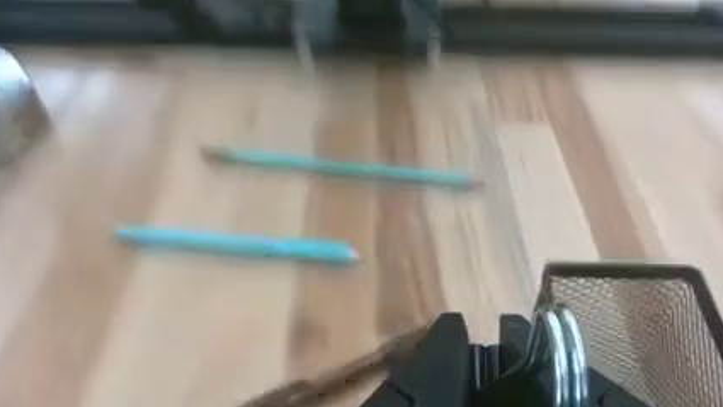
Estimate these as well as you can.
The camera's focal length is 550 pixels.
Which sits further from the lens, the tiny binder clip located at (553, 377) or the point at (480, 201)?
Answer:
point at (480, 201)
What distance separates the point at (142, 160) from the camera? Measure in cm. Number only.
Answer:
38.6
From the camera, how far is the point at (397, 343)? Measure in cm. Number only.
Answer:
27.4
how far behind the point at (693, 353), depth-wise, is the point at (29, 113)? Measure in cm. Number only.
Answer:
14.0
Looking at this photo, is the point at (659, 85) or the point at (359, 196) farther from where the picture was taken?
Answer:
point at (659, 85)
